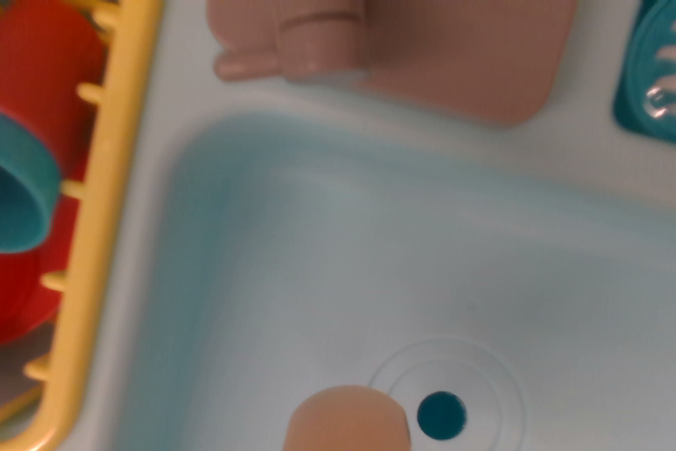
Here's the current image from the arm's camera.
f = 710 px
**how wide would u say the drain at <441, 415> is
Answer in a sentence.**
The real-world width of the drain at <441, 415> is close to 18 mm.

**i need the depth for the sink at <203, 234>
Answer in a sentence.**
The distance from the camera to the sink at <203, 234> comes out to 230 mm.

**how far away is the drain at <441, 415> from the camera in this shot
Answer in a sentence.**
The drain at <441, 415> has a depth from the camera of 259 mm.

